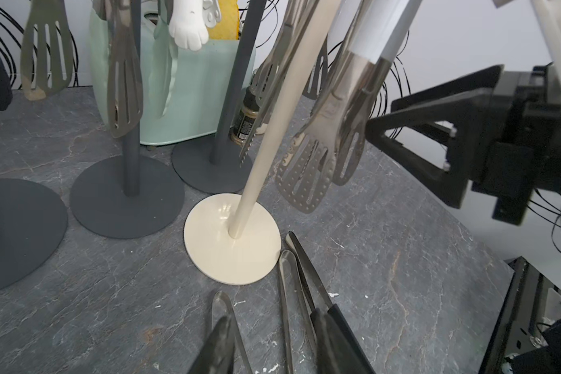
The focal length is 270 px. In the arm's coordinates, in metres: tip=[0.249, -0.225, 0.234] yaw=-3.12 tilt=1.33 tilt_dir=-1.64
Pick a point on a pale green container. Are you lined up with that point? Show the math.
Pale green container: pixel (181, 94)
Spot straight below the gripper: below the picture
Gap right in the picture ≈ -0.098 m
Gap up in the picture ≈ 0.335 m
Picture right, in the arm's axes = (cos(yaw), sin(yaw)) = (cos(-3.12), sin(-3.12)) = (-1.000, -0.022)
Picture up, in the arm's axes = (-sin(yaw), cos(yaw)) = (0.022, -1.000)
Move = gap right * picture right + gap up * picture up = -0.098 * (-1.000, -0.022) + 0.335 * (0.022, -1.000) = (0.105, -0.333) m
New position = tip + move = (0.249, -0.225) + (0.105, -0.333) = (0.354, -0.558) m
Length of the move = sqrt(0.105^2 + (-0.333)^2) = 0.349 m
Lined up (within 0.02 m)? 0.349 >= 0.02, so no
